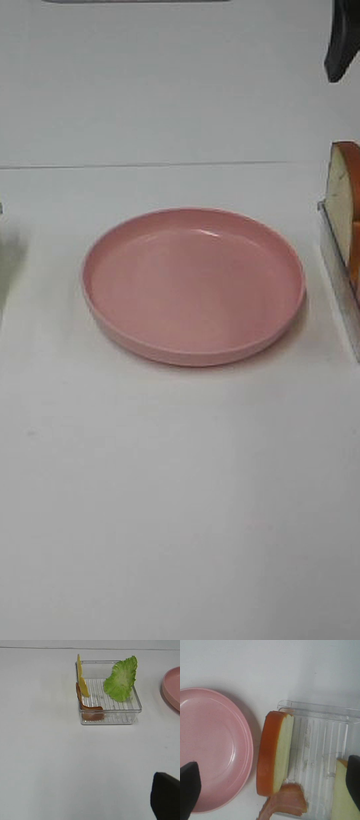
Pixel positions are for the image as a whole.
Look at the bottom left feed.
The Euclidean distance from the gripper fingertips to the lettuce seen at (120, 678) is 44.2 cm.
